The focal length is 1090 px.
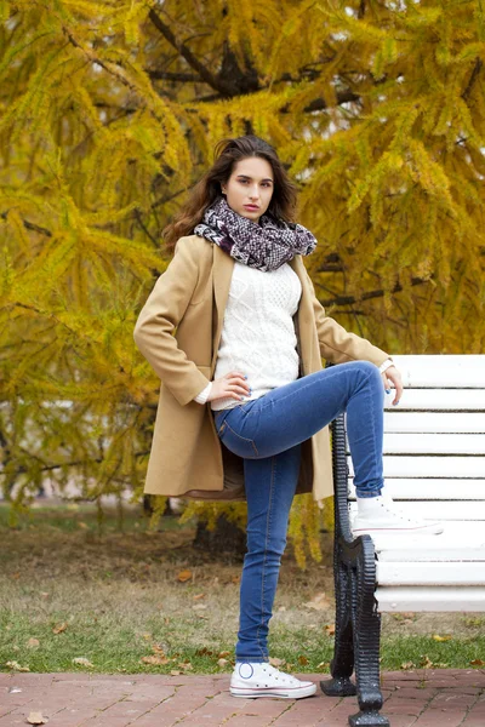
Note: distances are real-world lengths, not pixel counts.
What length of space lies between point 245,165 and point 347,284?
2.84 meters

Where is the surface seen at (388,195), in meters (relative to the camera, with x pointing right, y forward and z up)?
(0.75, 5.58, 0.86)

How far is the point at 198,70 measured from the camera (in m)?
6.60

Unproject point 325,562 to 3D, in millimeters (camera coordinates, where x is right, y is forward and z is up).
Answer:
(525, 6867, -1261)

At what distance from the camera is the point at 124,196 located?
694 cm

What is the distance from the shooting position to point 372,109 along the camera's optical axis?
575 cm

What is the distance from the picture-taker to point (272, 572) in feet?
11.5

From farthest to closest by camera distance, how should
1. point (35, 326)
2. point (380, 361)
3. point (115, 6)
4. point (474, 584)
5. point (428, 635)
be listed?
point (35, 326), point (115, 6), point (428, 635), point (380, 361), point (474, 584)

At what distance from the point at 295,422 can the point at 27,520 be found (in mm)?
6253

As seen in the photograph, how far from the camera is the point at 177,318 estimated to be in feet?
11.3

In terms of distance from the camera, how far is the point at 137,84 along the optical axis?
5254 mm

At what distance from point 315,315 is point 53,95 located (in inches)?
102

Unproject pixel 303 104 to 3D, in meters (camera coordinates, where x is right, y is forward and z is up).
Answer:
(0.34, 5.95, 1.42)

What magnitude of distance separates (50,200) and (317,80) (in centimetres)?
158

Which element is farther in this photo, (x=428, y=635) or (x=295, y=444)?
(x=428, y=635)

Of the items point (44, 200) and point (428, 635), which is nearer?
point (428, 635)

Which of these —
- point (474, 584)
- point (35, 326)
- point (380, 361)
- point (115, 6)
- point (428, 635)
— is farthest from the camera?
point (35, 326)

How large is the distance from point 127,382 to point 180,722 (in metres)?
2.26

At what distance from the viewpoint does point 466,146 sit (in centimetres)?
547

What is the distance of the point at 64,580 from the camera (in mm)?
5984

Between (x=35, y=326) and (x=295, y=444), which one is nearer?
(x=295, y=444)

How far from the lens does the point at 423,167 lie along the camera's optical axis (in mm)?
4766

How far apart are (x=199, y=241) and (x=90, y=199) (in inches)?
139
